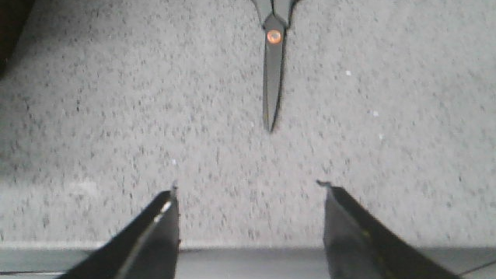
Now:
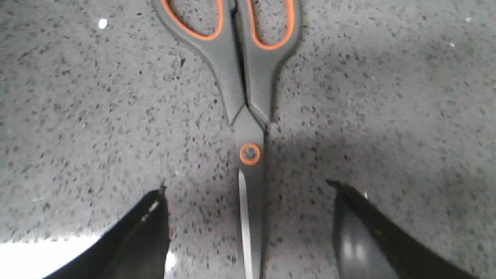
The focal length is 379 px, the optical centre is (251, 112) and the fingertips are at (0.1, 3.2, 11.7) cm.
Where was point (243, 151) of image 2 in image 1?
[270, 34]
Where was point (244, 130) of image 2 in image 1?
[271, 26]
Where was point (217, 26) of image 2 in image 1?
out of view
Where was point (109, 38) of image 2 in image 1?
out of view
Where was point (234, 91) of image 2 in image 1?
[266, 6]
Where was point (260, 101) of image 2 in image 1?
[282, 12]
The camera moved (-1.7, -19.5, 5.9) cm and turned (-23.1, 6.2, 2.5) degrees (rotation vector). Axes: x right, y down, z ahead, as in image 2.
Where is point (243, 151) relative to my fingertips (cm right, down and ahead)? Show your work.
Match in image 1: (270, 34)
Lens distortion: small
Without the rotation = (270, 34) rotated by (23.1, -6.2, -2.5) degrees = (220, -151)
Disparity in y = -151 - 151 = -302 px
Pixels from centre = -151 - 112 = -263 px
Depth = (focal length * move down - pixels from centre * move ahead) / disparity = (379 * (-19.5) - (-263) * 5.9) / (-302) = (-7390.5 - (-1551.7)) / (-302) = -5838.8 / (-302) = 19.3 cm
Right of the camera = (x - centre x) * depth / focal length = (243 - 251) * 19.3 / 379 = -0.4 cm
Down from the camera = (y - centre y) * depth / focal length = (151 - 112) * 19.3 / 379 = 2.0 cm
Offset = (right, down, depth) - fingertips = (-0.4, 2.0, 19.3) - (0.1, 3.2, 11.7) = (-0.5, -1.2, 7.6) cm
If I closed now, would that point be between the fingertips? no
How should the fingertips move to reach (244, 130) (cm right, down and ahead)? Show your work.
Match in image 1: (271, 26)
Lens distortion: small
Without the rotation = (271, 26) rotated by (23.1, -6.2, -2.5) degrees = (221, -162)
Disparity in y = -162 - 130 = -292 px
Pixels from centre = -162 - 112 = -274 px
Depth = (focal length * move down - pixels from centre * move ahead) / disparity = (379 * (-19.5) - (-274) * 5.9) / (-292) = (-7390.5 - (-1616.6)) / (-292) = -5773.9 / (-292) = 19.8 cm
Right of the camera = (x - centre x) * depth / focal length = (244 - 251) * 19.8 / 379 = -0.4 cm
Down from the camera = (y - centre y) * depth / focal length = (130 - 112) * 19.8 / 379 = 0.9 cm
Offset = (right, down, depth) - fingertips = (-0.4, 0.9, 19.8) - (0.1, 3.2, 11.7) = (-0.5, -2.3, 8.1) cm
If I closed now, would that point be between the fingertips? no
